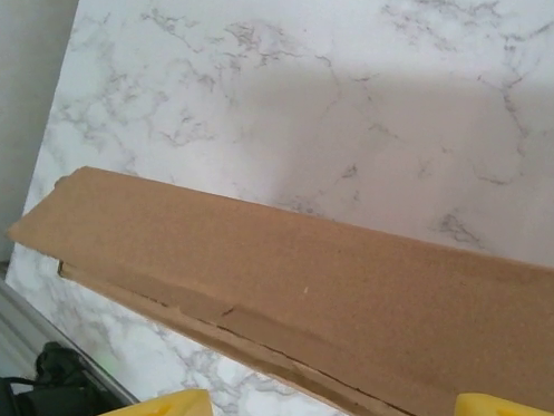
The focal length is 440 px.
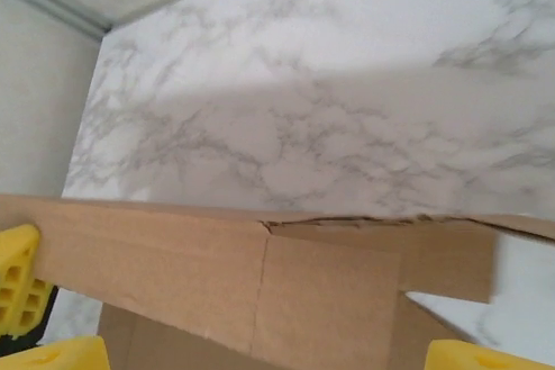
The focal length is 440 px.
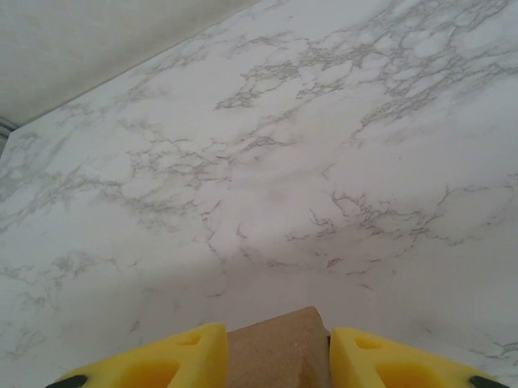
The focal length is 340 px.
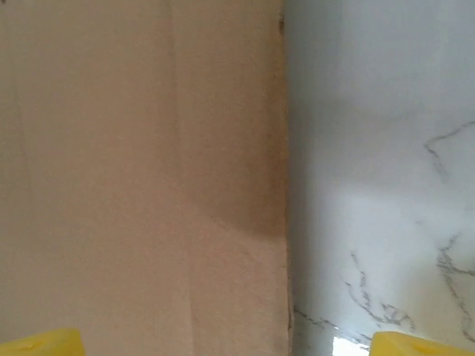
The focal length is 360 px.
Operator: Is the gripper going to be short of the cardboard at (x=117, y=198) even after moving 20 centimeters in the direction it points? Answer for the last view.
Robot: Nope.
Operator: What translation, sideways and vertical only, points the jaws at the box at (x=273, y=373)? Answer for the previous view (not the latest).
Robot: Left 0.2 centimeters, down 0.5 centimeters.
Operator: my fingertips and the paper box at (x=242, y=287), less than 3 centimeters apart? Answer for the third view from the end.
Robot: Nope.
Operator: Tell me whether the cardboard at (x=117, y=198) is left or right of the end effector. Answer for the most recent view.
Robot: Left.
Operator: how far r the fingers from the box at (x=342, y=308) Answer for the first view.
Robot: 6.2 centimeters.
